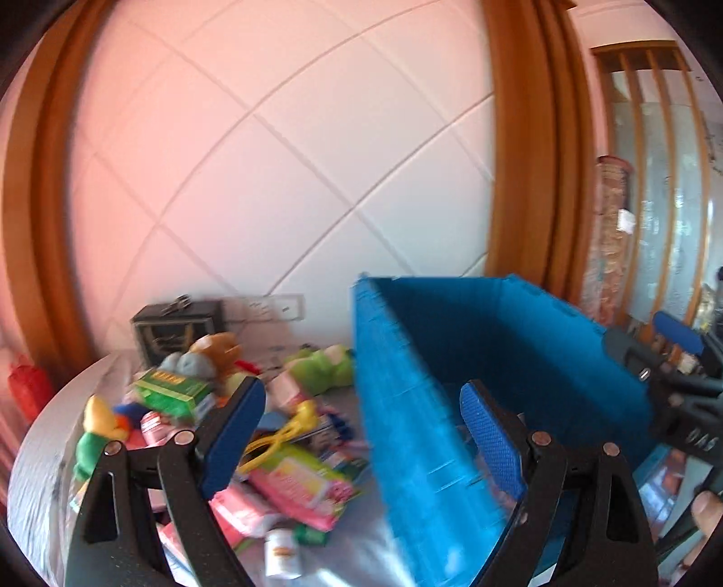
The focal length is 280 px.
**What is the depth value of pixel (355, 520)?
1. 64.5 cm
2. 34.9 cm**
2

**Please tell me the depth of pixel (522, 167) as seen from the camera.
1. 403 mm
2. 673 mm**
2

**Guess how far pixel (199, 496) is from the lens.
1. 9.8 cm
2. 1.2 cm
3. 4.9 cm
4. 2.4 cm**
3

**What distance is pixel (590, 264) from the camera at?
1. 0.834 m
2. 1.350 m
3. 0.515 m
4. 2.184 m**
1

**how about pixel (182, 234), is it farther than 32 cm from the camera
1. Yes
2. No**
1

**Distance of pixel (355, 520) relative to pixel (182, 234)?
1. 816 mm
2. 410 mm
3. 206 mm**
1

